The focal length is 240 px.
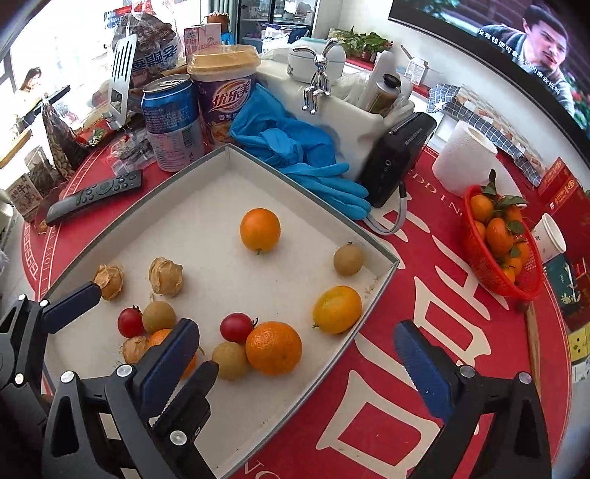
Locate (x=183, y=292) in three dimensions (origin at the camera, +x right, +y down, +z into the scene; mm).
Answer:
(-92, 43, 176)

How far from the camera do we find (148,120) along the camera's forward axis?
19.2 cm

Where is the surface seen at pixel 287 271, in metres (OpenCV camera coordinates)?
(-0.007, 0.027, 0.199)

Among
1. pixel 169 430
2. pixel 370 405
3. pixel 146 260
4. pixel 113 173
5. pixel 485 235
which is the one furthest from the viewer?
pixel 113 173

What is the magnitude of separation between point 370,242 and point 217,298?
134 mm

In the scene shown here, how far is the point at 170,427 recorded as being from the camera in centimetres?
5.8

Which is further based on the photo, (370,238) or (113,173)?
(113,173)

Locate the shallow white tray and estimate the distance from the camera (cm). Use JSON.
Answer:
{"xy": [385, 276], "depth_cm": 18.4}

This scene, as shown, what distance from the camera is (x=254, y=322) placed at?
0.171 m

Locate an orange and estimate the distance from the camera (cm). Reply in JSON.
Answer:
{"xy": [273, 348], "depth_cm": 13.2}

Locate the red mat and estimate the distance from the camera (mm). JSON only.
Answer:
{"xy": [427, 259], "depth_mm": 229}

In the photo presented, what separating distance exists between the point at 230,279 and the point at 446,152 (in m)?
0.350

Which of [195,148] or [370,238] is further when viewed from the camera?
[195,148]

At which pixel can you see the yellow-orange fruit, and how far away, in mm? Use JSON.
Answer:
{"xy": [337, 309], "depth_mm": 155}

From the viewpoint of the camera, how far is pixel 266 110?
240mm

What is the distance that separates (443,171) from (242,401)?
0.392 meters

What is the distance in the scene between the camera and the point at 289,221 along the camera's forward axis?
8.96 inches

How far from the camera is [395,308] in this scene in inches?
7.64

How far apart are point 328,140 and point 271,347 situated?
0.201 m

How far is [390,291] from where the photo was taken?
0.204m

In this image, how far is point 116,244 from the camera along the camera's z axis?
0.178m
